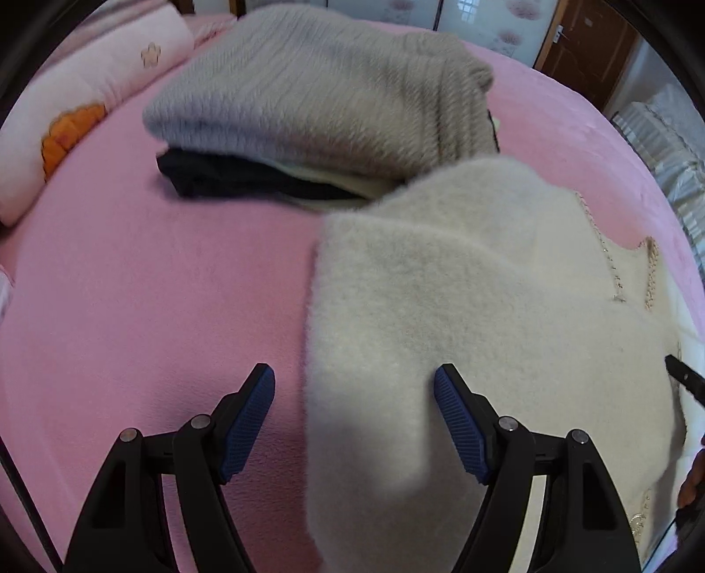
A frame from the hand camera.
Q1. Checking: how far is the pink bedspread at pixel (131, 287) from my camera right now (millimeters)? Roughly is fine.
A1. ~132 mm

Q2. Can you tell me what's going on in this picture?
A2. A gripper with two dark fingers is held over a fuzzy cream garment on a pink bed, with a stack of folded clothes behind it.

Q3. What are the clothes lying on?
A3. They are lying on a bed with a soft pink cover.

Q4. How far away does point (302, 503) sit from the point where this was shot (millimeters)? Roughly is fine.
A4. ~96 mm

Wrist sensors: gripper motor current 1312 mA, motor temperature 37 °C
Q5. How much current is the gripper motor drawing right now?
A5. 1312 mA

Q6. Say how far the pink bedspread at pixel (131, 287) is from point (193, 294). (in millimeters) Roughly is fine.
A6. ~52 mm

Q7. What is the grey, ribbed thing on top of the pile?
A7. A folded knitted garment

